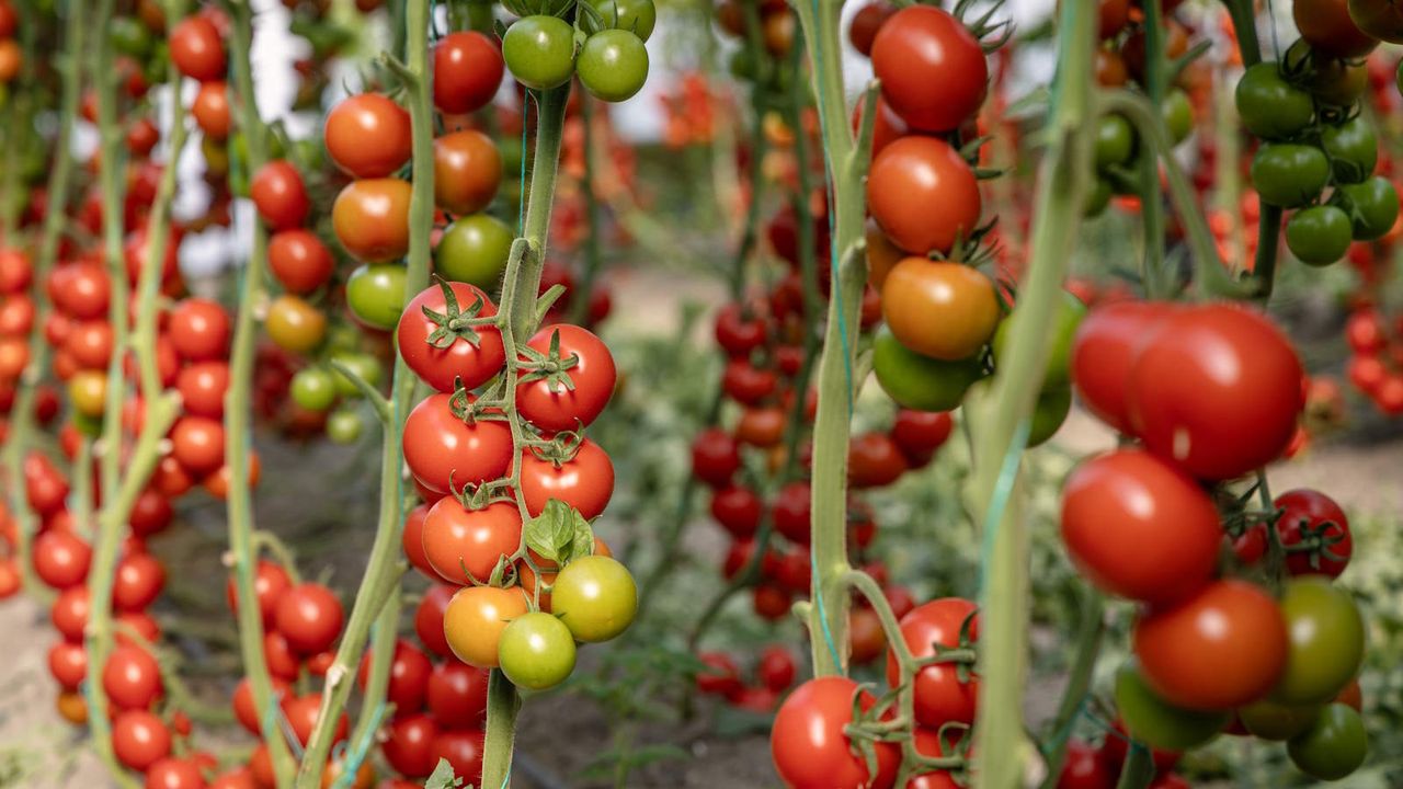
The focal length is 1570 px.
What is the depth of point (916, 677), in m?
0.713
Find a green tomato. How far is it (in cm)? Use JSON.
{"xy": [1319, 642], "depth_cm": 58.3}
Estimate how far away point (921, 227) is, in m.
0.713
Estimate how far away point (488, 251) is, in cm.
92.4
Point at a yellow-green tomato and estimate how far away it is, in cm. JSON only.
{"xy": [595, 598], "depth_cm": 72.8}
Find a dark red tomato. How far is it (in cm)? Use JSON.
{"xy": [1217, 392], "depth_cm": 54.7}
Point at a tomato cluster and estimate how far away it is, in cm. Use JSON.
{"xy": [1188, 529], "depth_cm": 55.6}
